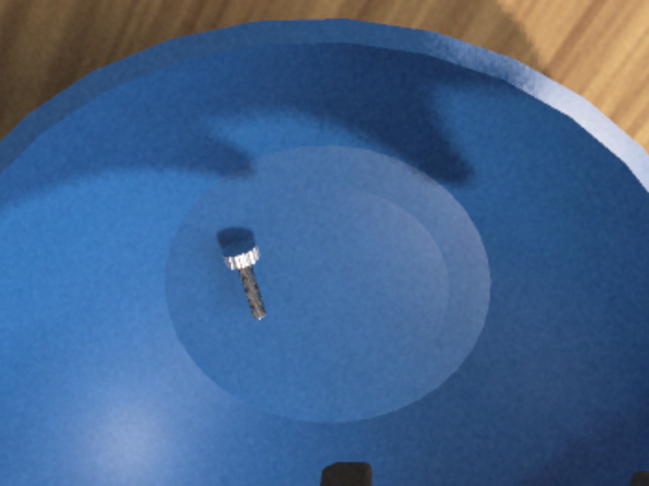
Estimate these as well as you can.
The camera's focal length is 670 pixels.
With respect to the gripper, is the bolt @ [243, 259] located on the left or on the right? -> Left.
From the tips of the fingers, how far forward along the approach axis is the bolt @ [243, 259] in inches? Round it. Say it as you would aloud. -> Two inches.
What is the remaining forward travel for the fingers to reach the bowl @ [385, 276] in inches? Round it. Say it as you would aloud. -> Two inches.
